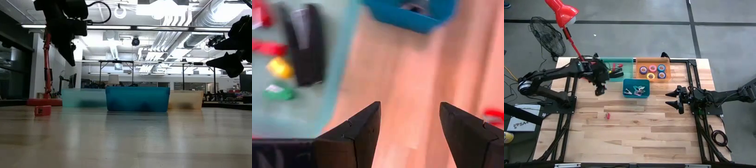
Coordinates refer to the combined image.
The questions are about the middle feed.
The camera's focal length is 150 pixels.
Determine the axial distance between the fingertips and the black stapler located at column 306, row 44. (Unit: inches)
Counting only the direction the gripper points, the black stapler located at column 306, row 44 is ahead of the jaw tips by 4.9 in.
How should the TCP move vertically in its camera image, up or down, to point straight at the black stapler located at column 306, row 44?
To aim directly at the black stapler located at column 306, row 44, the end effector must shift, in its own camera frame, up.
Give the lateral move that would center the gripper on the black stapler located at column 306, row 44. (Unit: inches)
The side offset from the fingertips to the black stapler located at column 306, row 44 works out to 5.5 in to the left.
